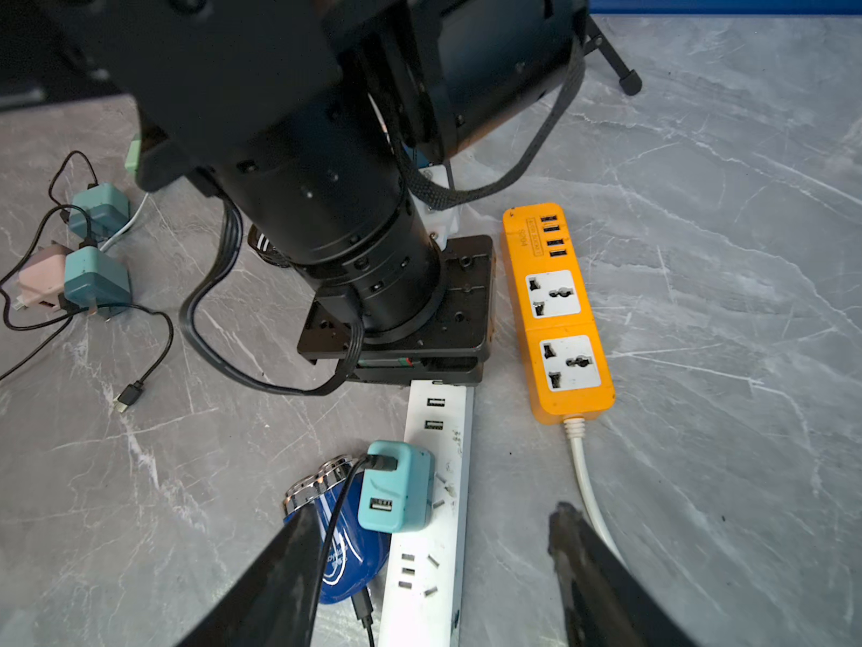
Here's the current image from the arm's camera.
When the teal adapter at 395,506 and the teal plug at 97,281 are compared by distance to the fingertips, the closer is the teal adapter.
Aiming the tool tip at the white power strip at 427,553 without moving forward requires 1 centimeter to the left and 12 centimeters down.
The axial distance from the jaws to the white power strip at 427,553 is 7 centimeters.
